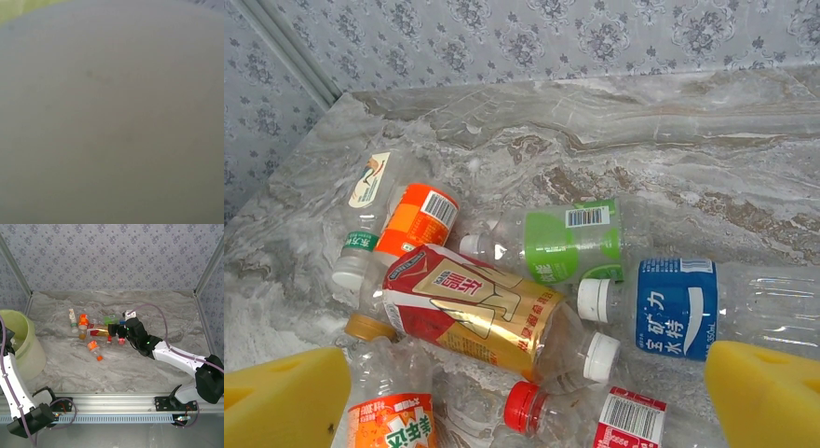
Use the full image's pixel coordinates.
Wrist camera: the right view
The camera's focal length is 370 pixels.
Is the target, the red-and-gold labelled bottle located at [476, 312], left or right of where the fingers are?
left
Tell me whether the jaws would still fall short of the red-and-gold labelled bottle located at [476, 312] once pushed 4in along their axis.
yep
